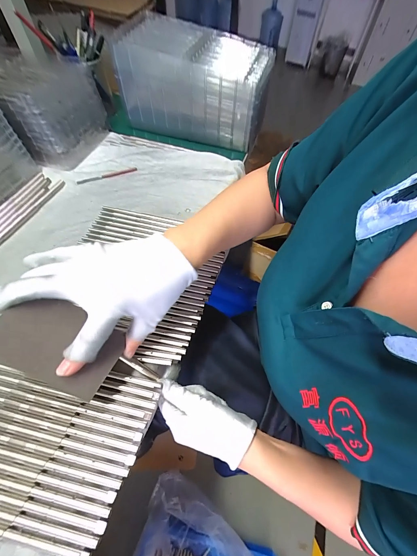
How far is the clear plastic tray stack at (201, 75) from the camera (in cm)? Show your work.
Edges: (107, 43), (268, 85)
Real span: about 36.8 cm
Span in pixels = sqrt((268 - 107)^2 + (85 - 43)^2) = 166 px
Focal length: about 240 px
Distance = focal length * real span / span in pixels = 240 * 36.8 / 166 = 53.2 cm
